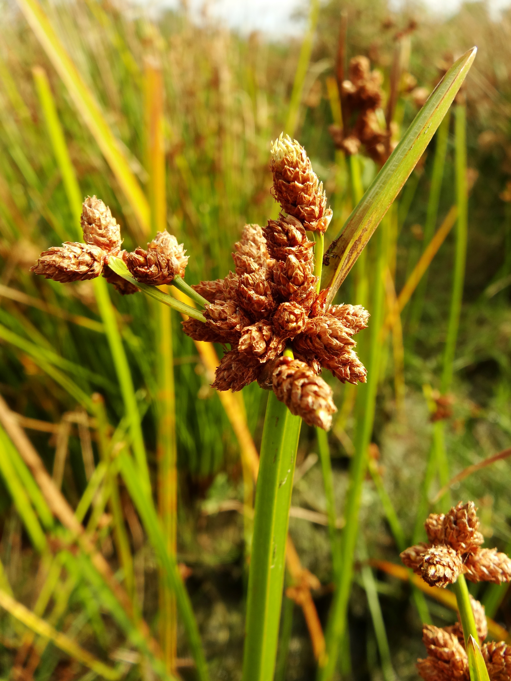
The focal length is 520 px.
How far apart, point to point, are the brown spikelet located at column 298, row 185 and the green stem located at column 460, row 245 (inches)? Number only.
7.4
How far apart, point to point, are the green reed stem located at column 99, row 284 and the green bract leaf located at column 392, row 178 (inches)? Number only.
6.1
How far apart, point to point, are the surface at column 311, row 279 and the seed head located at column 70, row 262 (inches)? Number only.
1.6
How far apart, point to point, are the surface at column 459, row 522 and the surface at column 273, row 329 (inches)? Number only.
1.8
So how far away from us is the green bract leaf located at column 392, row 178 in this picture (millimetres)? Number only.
91
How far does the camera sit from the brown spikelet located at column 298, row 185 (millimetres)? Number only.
85
